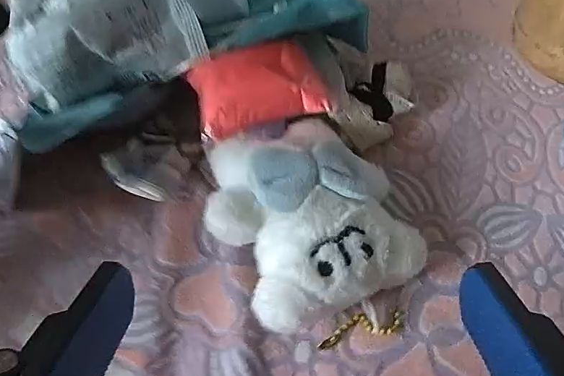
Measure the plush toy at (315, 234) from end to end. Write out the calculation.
True span ≈ 7.6 cm
Endpoints: (263, 140), (354, 304)
Apparent span = √((354 − 263)² + (304 − 140)²) = 188 px
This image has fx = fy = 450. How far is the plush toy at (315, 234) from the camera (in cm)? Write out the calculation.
Depth = focal length × true span / apparent span = 450 × 7.6 / 188 = 18.2 cm
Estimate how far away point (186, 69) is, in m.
0.211
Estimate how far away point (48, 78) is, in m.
0.219
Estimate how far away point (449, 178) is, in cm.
21.7
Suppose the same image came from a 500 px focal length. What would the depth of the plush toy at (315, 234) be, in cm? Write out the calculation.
Depth = focal length × true span / apparent span = 500 × 7.6 / 188 = 20.2 cm
